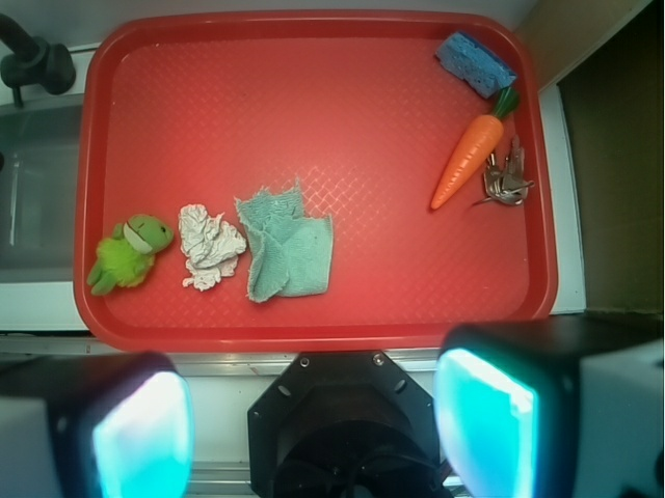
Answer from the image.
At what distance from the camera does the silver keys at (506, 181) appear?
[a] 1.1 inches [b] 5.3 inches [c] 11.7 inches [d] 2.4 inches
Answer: c
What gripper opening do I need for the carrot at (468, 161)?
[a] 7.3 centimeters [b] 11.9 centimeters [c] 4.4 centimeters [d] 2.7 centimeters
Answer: d
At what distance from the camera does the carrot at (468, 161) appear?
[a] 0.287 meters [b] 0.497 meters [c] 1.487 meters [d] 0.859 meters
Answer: a
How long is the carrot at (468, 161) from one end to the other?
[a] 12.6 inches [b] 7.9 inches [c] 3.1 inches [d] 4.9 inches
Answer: d
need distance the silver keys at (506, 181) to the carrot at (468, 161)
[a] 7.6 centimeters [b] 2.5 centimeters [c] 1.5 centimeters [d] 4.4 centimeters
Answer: d
